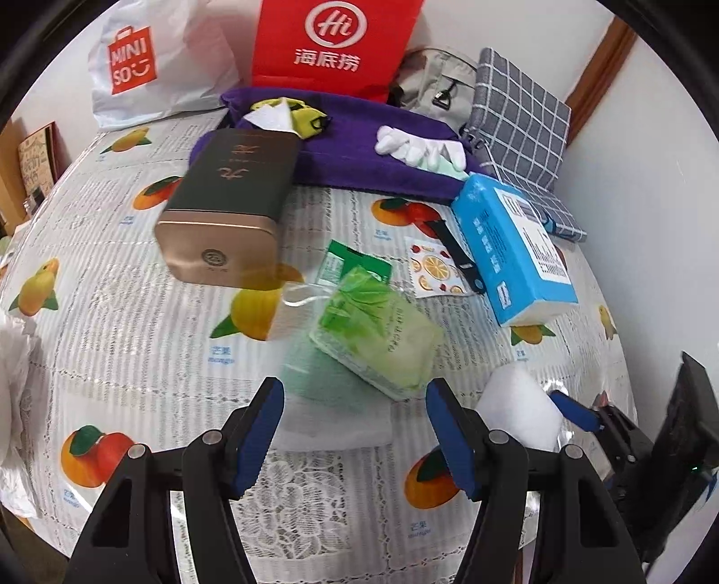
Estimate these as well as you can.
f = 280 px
The spot at <405, 314> is how far from the camera, in inches?
around 6.6 inches
distance from camera to the spot at <191, 184>, in inches?
around 5.5 inches
Which is closer: the spot at <576, 259>, the spot at <215, 229>?
the spot at <215, 229>
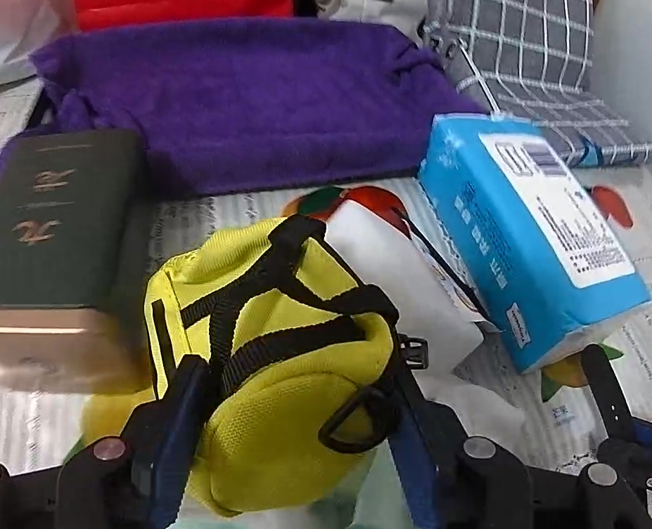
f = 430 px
The spot at <67, 142> is how far from the camera, in inches?
around 7.3 inches
distance from camera to the spot at <563, 489>, in inches?
around 2.7 inches
Which is closer: the spot at <136, 438>, the spot at <539, 93>?
the spot at <136, 438>
